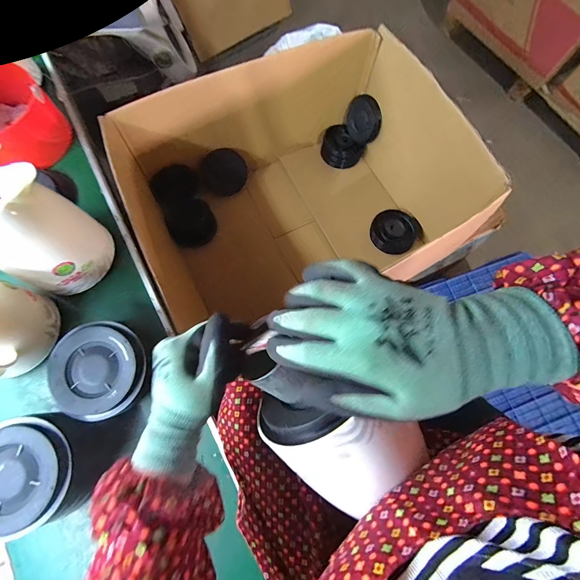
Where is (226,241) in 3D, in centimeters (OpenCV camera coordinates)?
(-21.6, -16.6, 102.0)

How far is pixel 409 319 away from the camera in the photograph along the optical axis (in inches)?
7.79

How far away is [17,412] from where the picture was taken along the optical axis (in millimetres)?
496

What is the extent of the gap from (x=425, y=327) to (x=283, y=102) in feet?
3.640

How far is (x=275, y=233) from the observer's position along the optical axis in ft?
3.360

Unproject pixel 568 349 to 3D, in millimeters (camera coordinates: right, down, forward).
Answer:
(173, 37, 188)

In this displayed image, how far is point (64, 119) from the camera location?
651mm

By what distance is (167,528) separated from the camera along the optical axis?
0.246 m

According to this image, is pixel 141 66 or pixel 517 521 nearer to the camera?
pixel 517 521

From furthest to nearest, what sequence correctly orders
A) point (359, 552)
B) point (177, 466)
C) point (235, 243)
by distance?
point (235, 243)
point (177, 466)
point (359, 552)

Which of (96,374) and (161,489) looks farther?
(96,374)

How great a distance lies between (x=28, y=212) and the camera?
0.409 meters

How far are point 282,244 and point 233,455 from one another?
0.725 metres

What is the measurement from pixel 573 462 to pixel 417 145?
0.960 metres

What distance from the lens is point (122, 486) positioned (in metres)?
0.257

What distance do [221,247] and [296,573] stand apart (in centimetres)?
84.5

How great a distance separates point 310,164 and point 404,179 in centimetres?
34.8

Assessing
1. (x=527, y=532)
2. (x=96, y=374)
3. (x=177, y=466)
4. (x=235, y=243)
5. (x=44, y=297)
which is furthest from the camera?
(x=235, y=243)

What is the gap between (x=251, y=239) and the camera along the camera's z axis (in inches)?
40.37

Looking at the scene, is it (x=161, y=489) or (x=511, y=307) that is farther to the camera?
(x=161, y=489)

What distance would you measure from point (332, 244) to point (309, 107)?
0.511 m

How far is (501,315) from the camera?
0.197 meters

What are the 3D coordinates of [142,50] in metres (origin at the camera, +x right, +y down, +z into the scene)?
(-0.469, -0.759, 0.956)
